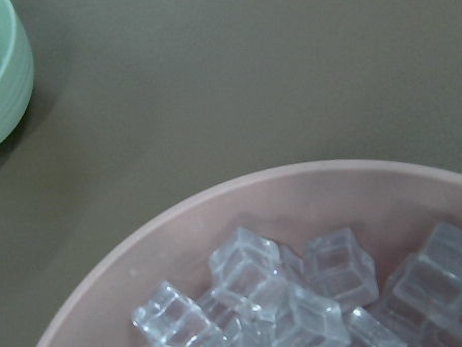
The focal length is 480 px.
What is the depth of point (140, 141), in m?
0.30
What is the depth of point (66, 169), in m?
0.31
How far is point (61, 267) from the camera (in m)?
0.28
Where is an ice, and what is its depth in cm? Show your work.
Pixel: (338, 268)
Edges: (326, 234), (353, 305)
Apparent size = √((353 - 326)² + (305 - 234)²) = 76 px
True size ≈ 2.7 cm
Distance = focal length · true size / apparent size = 480 · 2.7 / 76 = 17.1 cm
